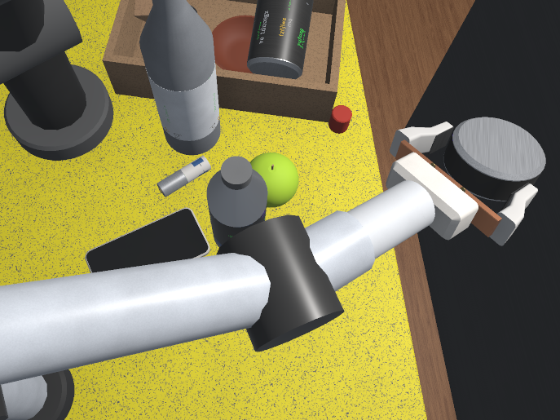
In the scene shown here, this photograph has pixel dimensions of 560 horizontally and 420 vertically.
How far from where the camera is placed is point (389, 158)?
1.576 metres

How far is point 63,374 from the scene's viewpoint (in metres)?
0.565

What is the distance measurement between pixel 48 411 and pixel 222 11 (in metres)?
0.583

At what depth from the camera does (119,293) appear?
0.996ft

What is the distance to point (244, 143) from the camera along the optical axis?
71.6 centimetres

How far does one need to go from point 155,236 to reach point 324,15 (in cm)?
42.5

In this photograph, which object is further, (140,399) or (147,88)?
(147,88)

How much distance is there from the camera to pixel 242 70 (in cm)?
74.9

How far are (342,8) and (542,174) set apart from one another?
0.444 m

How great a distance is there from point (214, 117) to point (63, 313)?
0.408 meters

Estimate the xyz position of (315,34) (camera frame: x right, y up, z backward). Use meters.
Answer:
(0.053, 0.263, -0.786)

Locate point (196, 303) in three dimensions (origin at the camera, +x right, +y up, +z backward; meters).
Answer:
(-0.051, -0.057, -0.323)

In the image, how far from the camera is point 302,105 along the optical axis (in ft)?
2.308

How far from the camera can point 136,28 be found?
2.460 feet

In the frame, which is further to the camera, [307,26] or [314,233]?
[307,26]

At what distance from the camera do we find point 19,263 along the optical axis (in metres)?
0.637

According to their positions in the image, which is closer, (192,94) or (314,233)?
(314,233)
